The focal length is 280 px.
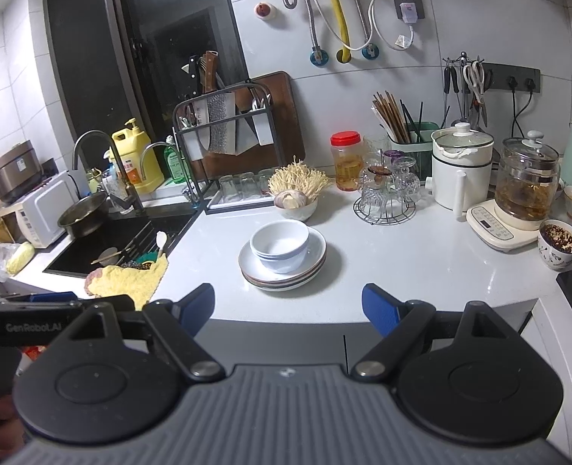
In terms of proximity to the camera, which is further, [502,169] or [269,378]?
[502,169]

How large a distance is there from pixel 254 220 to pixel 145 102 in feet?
2.536

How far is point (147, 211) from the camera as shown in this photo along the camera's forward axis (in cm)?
106.7

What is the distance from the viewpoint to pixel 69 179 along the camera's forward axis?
110.0 cm

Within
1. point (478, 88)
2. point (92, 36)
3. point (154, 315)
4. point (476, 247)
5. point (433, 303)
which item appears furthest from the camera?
point (92, 36)

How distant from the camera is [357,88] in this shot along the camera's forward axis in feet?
2.487

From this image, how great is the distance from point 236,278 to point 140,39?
1.092 meters

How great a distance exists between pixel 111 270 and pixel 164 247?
0.777ft

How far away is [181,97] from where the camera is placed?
1.028 metres

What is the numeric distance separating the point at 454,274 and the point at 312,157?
602 millimetres

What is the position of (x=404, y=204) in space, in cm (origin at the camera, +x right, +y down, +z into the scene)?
(31.0, -7.0, 68.7)

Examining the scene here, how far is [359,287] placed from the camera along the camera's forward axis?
0.519 metres

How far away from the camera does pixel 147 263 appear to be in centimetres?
88.3

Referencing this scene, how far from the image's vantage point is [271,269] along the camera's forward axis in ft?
1.815

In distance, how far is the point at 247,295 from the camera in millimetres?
566

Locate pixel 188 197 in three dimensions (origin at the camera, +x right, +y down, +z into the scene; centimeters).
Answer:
(-37.0, -13.0, 101.8)

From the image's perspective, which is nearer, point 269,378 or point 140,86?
point 269,378

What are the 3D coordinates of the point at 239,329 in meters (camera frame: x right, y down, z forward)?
(-0.091, 0.190, 0.523)

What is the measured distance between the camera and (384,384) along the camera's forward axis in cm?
5.2

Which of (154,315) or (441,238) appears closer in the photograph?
(154,315)

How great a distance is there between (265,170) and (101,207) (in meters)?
0.778

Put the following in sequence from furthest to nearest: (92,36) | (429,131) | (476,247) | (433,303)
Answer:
(92,36) → (429,131) → (476,247) → (433,303)

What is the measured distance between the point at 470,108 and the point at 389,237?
0.468 metres
